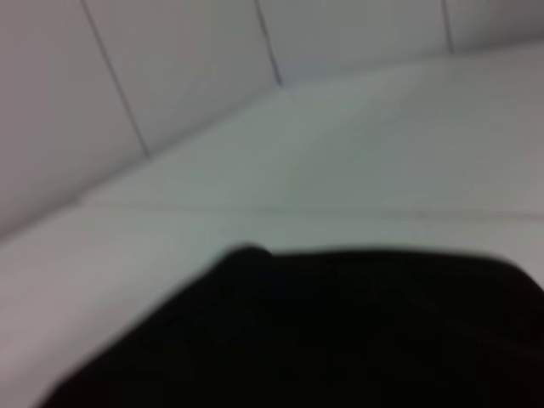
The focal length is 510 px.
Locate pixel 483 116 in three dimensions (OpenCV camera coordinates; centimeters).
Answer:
(27.7, -12.0, 69.8)

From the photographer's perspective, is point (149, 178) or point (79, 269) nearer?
point (79, 269)

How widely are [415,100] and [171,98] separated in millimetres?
467

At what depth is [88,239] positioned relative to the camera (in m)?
0.750

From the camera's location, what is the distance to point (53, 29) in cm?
85.0

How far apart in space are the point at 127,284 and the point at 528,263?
0.389 meters

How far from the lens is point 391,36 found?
3.353ft

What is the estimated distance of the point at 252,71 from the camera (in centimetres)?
115.6

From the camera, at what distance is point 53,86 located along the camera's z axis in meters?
0.859

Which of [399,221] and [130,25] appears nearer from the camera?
[399,221]

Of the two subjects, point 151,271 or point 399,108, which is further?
point 399,108

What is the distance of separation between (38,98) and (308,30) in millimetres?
568

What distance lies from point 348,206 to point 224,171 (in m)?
0.330

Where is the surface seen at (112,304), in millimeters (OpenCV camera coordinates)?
(-164, 100, 517)

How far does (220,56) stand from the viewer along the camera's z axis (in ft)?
3.579

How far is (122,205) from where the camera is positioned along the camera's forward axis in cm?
82.3

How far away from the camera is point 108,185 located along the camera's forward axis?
36.94 inches

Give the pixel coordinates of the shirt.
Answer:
[340,332]
